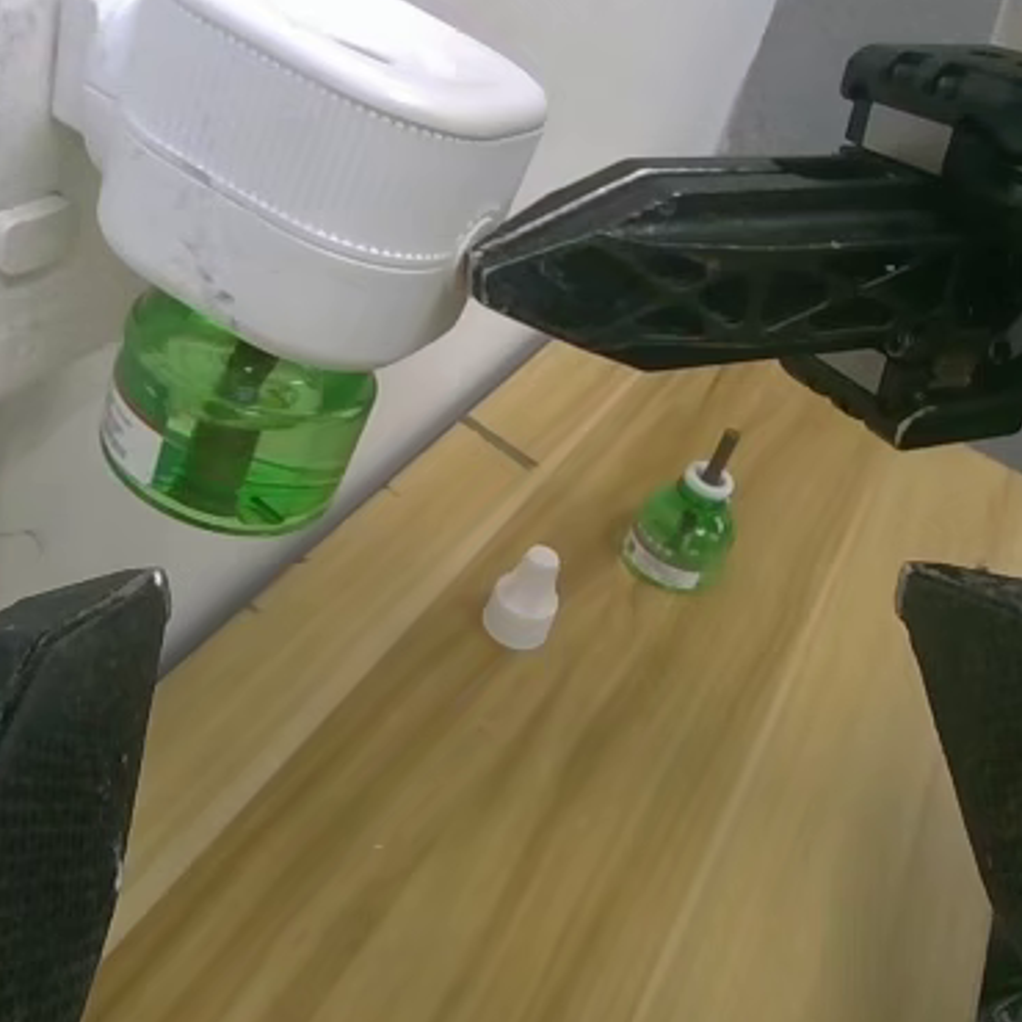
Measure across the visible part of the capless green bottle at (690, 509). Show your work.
Real size ≈ 3.8 cm
Opposite edges: (668, 484), (726, 551)
Size in the image = √((726 − 668)² + (551 − 484)²) = 89 px
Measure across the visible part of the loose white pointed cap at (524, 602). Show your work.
Real size ≈ 4.3 cm
Opposite edges: (503, 646), (551, 549)
Size in the image = √((551 − 503)² + (646 − 549)²) = 108 px
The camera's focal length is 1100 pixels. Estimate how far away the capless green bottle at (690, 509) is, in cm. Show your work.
Distance from the camera = focal length × real size / size in the image = 1100 × 3.8 / 89 = 47.0 cm
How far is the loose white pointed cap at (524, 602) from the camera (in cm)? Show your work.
Distance from the camera = focal length × real size / size in the image = 1100 × 4.3 / 108 = 43.8 cm
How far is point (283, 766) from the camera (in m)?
0.362
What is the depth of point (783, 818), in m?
0.392
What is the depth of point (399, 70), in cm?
12.0
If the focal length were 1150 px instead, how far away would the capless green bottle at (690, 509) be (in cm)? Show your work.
Distance from the camera = focal length × real size / size in the image = 1150 × 3.8 / 89 = 49.1 cm
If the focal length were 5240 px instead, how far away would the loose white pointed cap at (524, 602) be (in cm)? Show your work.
Distance from the camera = focal length × real size / size in the image = 5240 × 4.3 / 108 = 208.6 cm
